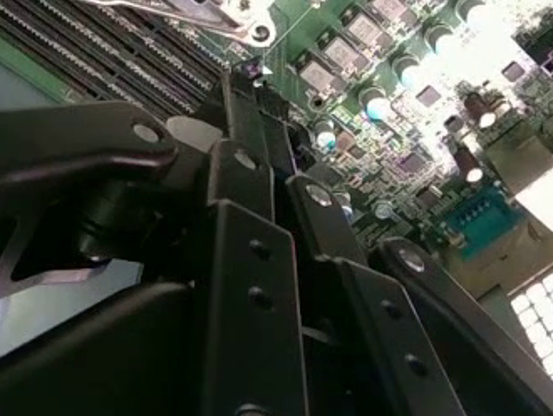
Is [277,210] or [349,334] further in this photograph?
[277,210]

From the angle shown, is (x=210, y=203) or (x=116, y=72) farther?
(x=116, y=72)

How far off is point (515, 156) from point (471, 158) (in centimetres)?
1.4

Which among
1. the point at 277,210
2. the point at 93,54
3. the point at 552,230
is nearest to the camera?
the point at 277,210

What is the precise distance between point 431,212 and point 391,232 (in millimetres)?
17

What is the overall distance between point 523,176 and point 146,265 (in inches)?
5.95

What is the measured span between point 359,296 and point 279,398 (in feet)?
0.097

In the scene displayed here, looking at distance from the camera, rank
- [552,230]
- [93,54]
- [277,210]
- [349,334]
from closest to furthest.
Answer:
[349,334]
[277,210]
[93,54]
[552,230]

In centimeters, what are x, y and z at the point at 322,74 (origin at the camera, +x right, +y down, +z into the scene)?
(1.5, -4.3, 21.3)

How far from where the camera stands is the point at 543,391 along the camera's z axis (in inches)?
4.14

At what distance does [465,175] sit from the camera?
23.8 cm

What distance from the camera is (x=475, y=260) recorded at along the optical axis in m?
0.254

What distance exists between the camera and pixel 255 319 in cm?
8.3

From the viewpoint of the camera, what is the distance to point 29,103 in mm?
208

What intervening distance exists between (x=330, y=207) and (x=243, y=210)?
31mm

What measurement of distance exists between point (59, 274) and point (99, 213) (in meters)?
0.012

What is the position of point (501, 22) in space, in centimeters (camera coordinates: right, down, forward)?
(7.1, -5.9, 21.5)

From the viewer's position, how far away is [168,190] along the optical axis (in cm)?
11.1

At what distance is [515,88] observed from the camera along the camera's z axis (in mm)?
231

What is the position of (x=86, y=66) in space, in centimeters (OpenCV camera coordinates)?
(-6.2, -4.6, 20.8)

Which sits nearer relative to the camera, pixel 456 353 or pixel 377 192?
pixel 456 353

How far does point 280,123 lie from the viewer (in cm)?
15.3

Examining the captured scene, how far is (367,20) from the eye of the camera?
0.670ft
